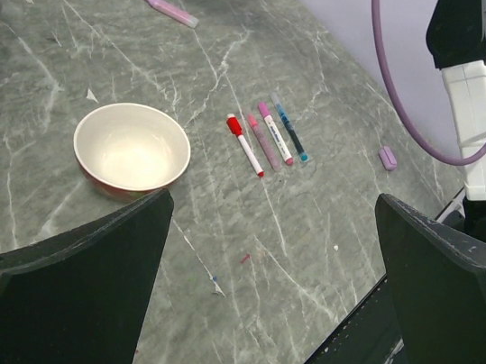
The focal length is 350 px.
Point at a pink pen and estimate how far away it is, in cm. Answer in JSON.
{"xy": [159, 4], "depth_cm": 61.9}
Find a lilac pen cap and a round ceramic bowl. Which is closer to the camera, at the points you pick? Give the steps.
Lilac pen cap: pixel (385, 153), depth ≈ 65.7 cm
Round ceramic bowl: pixel (131, 149), depth ≈ 41.9 cm
Comparison: 41.9 < 65.7
Closer to the camera: round ceramic bowl
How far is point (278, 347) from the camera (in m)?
0.38
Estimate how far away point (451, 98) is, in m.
0.46
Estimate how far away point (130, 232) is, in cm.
11.3
